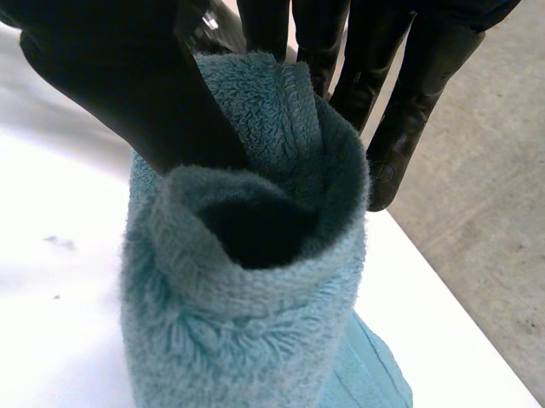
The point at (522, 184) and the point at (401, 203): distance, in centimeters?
Around 23.2 centimeters.
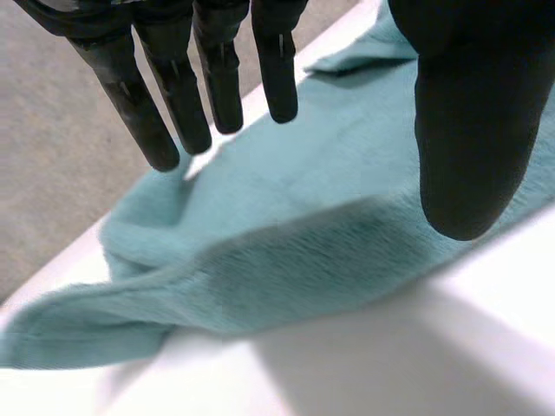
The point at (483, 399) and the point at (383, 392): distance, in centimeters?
Around 4.0 centimeters.
